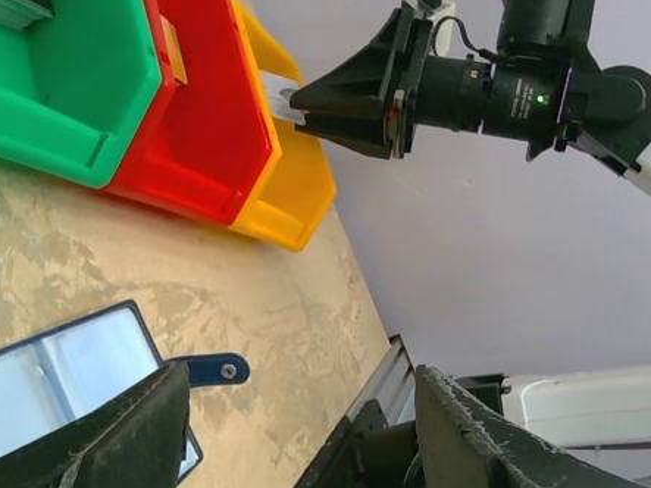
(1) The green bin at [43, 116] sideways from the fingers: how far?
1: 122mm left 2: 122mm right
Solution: 1
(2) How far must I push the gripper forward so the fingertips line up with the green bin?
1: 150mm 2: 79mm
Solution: 1
